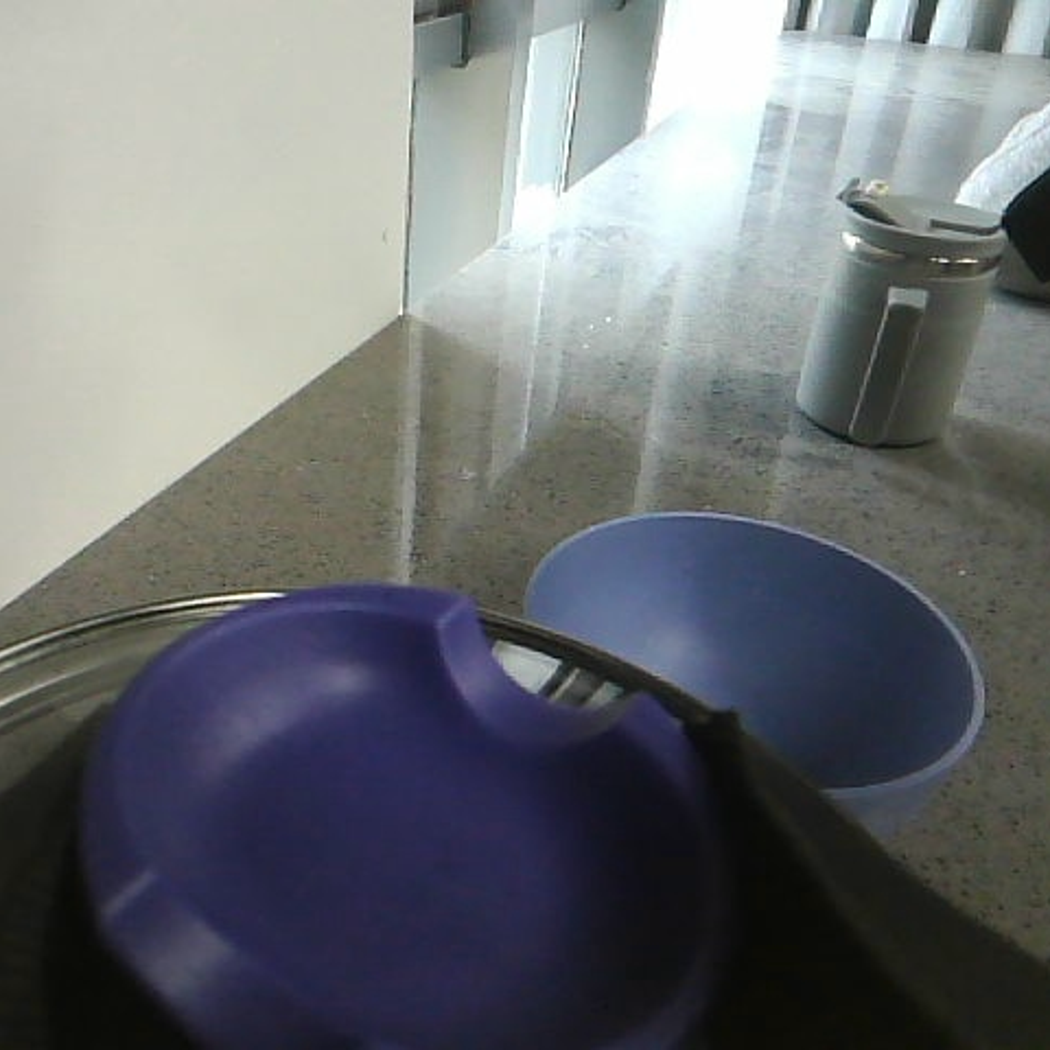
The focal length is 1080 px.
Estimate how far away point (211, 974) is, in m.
0.08
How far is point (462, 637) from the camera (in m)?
0.11
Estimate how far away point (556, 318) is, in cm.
77.1
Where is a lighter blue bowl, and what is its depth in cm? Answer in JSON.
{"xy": [841, 666], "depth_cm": 42.0}
